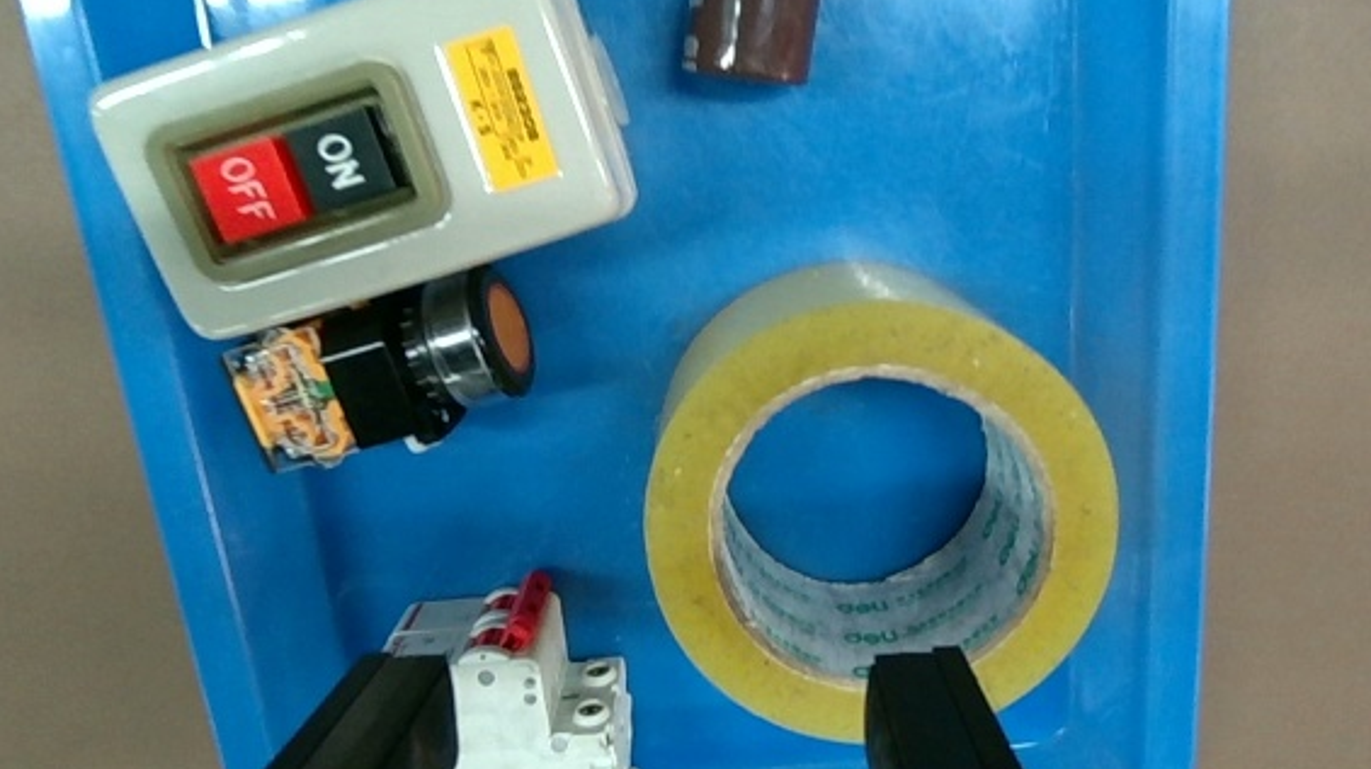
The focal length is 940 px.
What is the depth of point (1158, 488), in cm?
23.5
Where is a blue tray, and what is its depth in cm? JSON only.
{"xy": [1000, 129], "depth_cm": 23.9}
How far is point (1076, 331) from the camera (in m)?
0.25
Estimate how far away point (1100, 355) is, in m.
0.25
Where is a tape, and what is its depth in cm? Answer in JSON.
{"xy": [787, 639], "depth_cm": 23.5}
